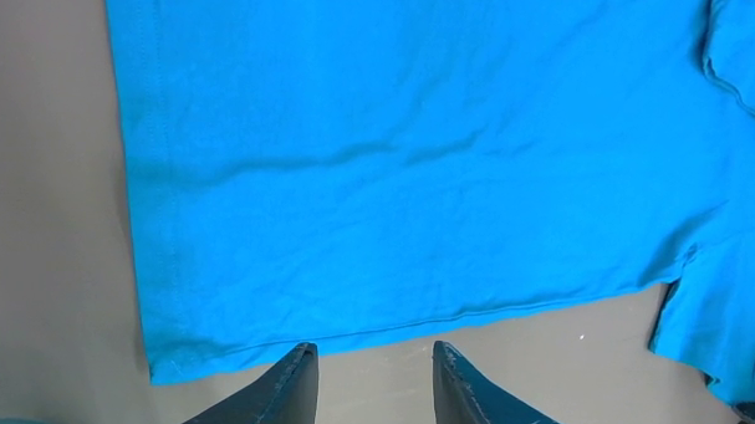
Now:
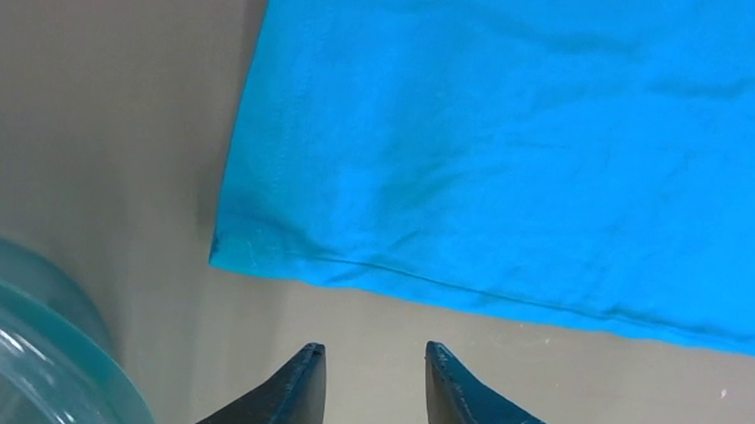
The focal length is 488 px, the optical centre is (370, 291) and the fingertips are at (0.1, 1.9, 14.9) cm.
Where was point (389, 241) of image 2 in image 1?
[275, 323]
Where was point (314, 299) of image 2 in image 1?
[237, 381]
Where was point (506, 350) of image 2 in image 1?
[395, 365]
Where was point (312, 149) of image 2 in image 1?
[196, 285]
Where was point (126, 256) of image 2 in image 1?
[93, 402]
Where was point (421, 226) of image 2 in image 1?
[293, 305]
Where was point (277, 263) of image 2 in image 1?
[198, 367]
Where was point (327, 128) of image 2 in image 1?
[201, 267]
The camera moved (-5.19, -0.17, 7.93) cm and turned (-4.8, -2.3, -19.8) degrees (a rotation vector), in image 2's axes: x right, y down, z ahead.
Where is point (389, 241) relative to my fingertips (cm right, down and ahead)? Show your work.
In image 1: (275, 323)
Lens distortion: small
Without the rotation = (275, 323) rotated by (4.8, 2.3, 19.8) degrees = (297, 252)
Shift in x = 297 − 389 = -92 px
Pixels from centre = 297 − 370 = -73 px
Depth = (focal length × move right − pixels from centre × move ahead) / shift = (488 × (-5.19) − (-73) × 7.93) / (-92) = (-2532.72 − (-578.89)) / (-92) = -1953.83 / (-92) = 21.2 cm
Right of the camera = (x − centre x) × depth / focal length = (389 − 370) × 21.2 / 488 = 0.8 cm
Down from the camera = (y − centre y) × depth / focal length = (241 − 291) × 21.2 / 488 = -2.2 cm
From the fingertips = (right, down, depth) − fingertips = (0.8, -2.2, 21.2) − (0.1, 1.9, 14.9) = (0.7, -4.1, 6.3) cm
If I closed now, would that point be between the fingertips? no
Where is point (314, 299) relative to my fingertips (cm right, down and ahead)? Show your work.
In image 1: (237, 381)
Lens distortion: small
Without the rotation = (237, 381) rotated by (4.8, 2.3, 19.8) degrees = (243, 293)
Shift in x = 243 − 314 = -71 px
Pixels from centre = 243 − 370 = -127 px
Depth = (focal length × move right − pixels from centre × move ahead) / shift = (488 × (-5.19) − (-127) × 7.93) / (-71) = (-2532.72 − (-1007.11)) / (-71) = -1525.61 / (-71) = 21.5 cm
Right of the camera = (x − centre x) × depth / focal length = (314 − 370) × 21.5 / 488 = -2.5 cm
Down from the camera = (y − centre y) × depth / focal length = (299 − 291) × 21.5 / 488 = 0.4 cm
From the fingertips = (right, down, depth) − fingertips = (-2.5, 0.4, 21.5) − (0.1, 1.9, 14.9) = (-2.6, -1.5, 6.6) cm
If I closed now, would that point be between the fingertips? no
